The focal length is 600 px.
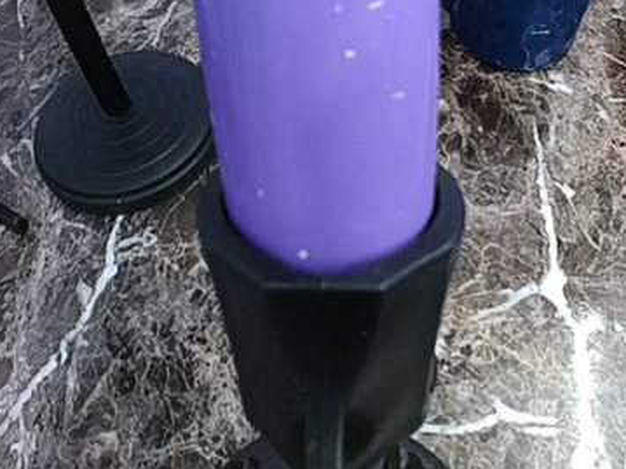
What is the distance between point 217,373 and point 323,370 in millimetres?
188

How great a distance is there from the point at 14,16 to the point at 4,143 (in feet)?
0.439

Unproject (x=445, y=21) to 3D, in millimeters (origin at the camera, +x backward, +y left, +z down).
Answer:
(-366, -87, -137)

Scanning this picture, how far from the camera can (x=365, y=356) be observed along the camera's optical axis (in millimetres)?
81

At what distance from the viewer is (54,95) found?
329mm

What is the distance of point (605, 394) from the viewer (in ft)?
0.793

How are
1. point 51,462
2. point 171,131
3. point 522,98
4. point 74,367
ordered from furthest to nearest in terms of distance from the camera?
1. point 522,98
2. point 171,131
3. point 74,367
4. point 51,462

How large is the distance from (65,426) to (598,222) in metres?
0.278

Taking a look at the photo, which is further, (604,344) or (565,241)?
(565,241)

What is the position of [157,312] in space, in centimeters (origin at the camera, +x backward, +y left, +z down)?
(-27.5, 7.3, 3.8)

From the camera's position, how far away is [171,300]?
0.278 meters

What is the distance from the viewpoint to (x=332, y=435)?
8.3 cm

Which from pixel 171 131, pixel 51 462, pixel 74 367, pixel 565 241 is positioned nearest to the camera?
pixel 51 462

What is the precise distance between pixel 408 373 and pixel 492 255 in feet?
0.676

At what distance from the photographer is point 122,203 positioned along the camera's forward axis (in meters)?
0.296

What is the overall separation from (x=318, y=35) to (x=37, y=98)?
1.129 feet

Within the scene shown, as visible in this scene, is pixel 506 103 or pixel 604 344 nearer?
pixel 604 344

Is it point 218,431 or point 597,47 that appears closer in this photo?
point 218,431

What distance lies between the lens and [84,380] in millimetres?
258

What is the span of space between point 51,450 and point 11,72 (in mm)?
258

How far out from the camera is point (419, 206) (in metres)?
0.079

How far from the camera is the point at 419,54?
68 millimetres

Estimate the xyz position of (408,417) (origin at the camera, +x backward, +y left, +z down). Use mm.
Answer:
(-94, -16, 30)
